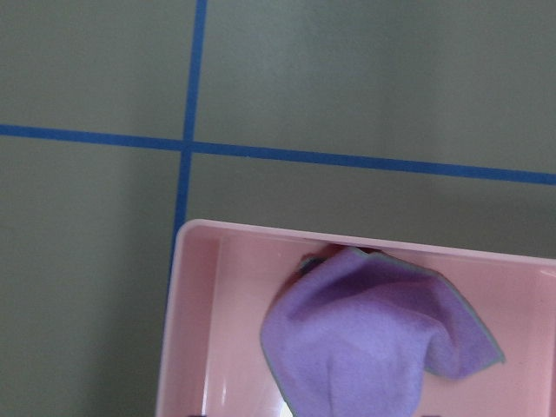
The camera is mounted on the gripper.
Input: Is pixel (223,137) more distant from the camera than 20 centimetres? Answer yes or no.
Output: Yes.
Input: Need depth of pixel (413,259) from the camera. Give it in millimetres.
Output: Roughly 348 millimetres from the viewpoint.
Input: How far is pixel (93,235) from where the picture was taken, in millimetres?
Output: Pixel (93,235) sits about 368 millimetres away.
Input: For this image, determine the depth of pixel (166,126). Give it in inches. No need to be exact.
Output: Depth: 15 inches.
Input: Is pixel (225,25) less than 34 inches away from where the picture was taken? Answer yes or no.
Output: Yes.
